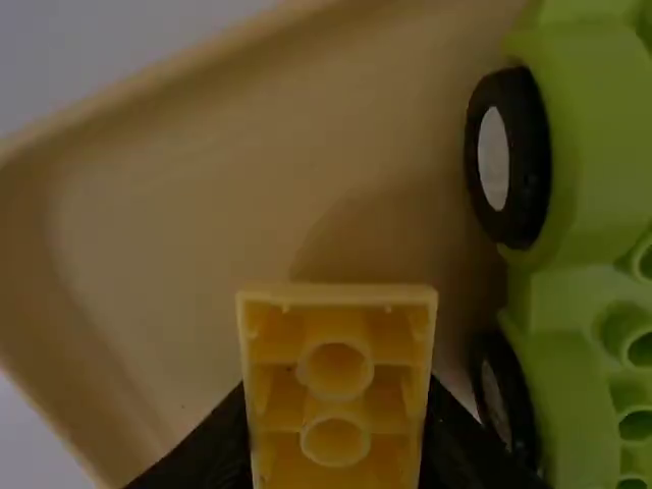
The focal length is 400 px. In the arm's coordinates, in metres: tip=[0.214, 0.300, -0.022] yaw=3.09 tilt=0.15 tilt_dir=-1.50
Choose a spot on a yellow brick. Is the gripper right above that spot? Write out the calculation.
Yellow brick: at (336, 391)
Spot straight below the gripper: (336, 392)
Error right in the image ≈ 0.000 m
Error up in the image ≈ 0.017 m
Image right, in the arm's axes = (cos(yaw), sin(yaw)) = (cos(3.09), sin(3.09)) = (-0.999, 0.052)
Image up, in the arm's axes = (-sin(yaw), cos(yaw)) = (-0.052, -0.999)
Move = error right × image right + error up × image up = 0.000 × (-0.999, 0.052) + 0.017 × (-0.052, -0.999) = (-0.001, -0.017) m
Target = tip + move = (0.214, 0.300) + (-0.001, -0.017) = (0.213, 0.283) m
Distance to move = √((-0.001)² + (-0.017)²) = 0.017 m
Lined up (within 0.02 m)? 0.017 < 0.02, so yes
